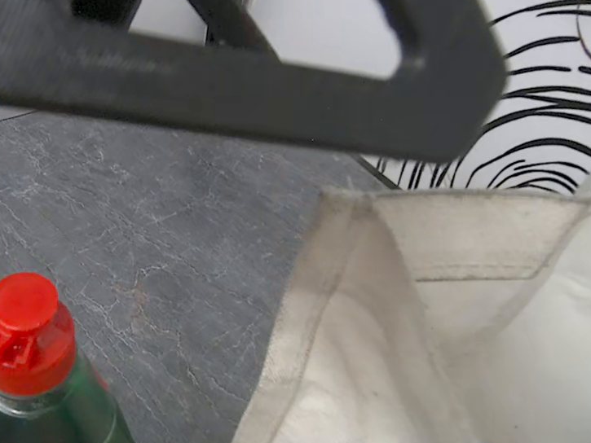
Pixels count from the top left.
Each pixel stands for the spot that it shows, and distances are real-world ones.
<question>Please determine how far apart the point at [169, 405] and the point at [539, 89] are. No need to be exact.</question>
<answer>39 cm.</answer>
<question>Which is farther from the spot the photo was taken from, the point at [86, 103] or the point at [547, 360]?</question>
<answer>The point at [547, 360].</answer>
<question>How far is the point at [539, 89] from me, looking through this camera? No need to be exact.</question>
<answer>53 cm.</answer>
